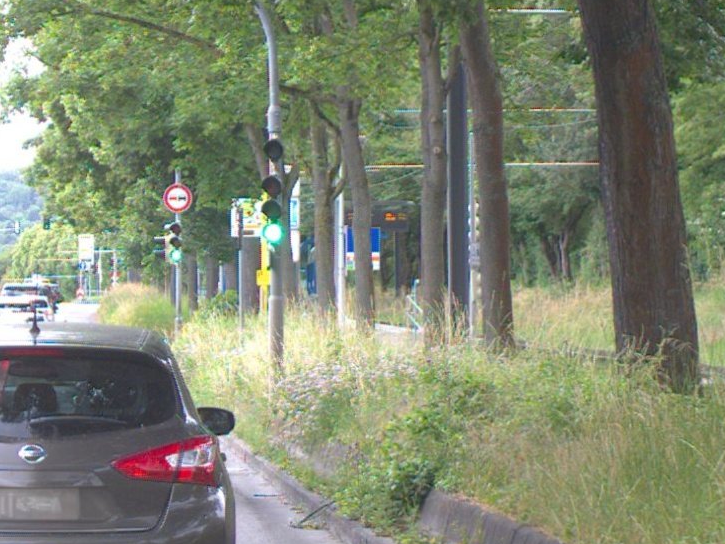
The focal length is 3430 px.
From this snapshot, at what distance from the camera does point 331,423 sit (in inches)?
1309

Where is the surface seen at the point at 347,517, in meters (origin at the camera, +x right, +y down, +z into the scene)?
(-0.11, 1.83, 25.80)

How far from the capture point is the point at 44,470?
45.5 ft

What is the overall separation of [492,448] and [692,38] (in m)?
6.33

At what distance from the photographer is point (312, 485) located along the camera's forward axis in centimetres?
3037

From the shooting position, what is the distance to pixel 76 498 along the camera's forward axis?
13.8 m

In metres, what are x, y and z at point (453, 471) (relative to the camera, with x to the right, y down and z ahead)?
(0.61, 1.32, 22.95)

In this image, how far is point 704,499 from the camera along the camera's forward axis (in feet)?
46.9

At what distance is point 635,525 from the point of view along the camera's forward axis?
15.3m

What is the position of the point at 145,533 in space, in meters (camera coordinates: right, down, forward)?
(-0.88, 1.06, 13.92)

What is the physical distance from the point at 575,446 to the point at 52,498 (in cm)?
566

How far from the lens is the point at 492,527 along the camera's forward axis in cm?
2047

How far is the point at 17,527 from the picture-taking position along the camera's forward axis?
45.5ft

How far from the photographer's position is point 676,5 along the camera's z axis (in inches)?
1058
